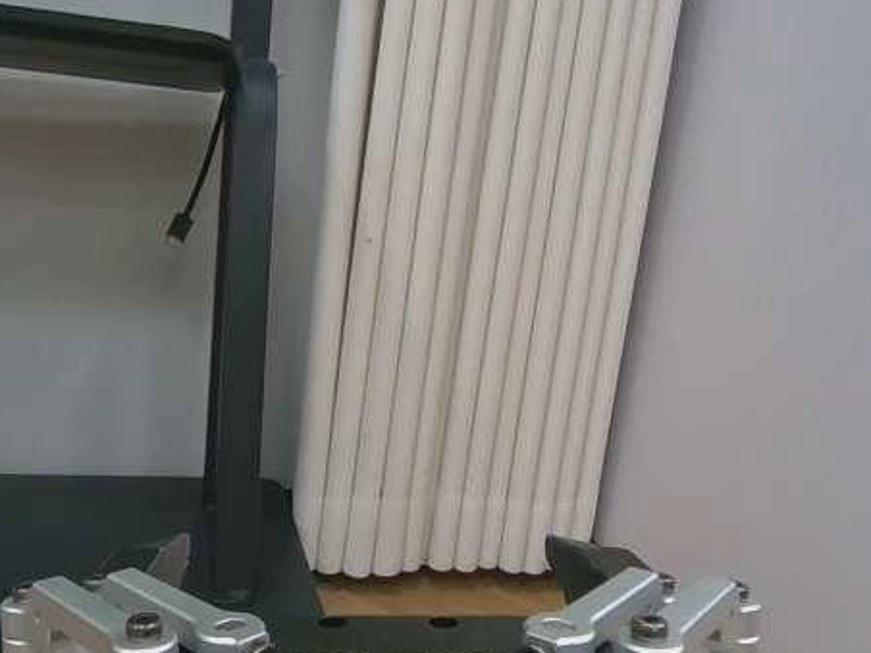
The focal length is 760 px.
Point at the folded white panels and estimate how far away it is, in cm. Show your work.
Location: (496, 237)
Opposite edges: (325, 225), (638, 254)
Span in the image = √((638 − 325)² + (254 − 225)²) = 314 px
Real span ≈ 36.3 cm
Distance from the camera = focal length × real span ÷ span in the image = 760 × 36.3 ÷ 314 = 87.9 cm
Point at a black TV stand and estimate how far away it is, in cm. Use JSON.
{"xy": [230, 257], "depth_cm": 68.0}
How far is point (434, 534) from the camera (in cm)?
92.6
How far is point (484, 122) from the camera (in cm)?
80.8
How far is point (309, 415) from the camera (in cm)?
86.8
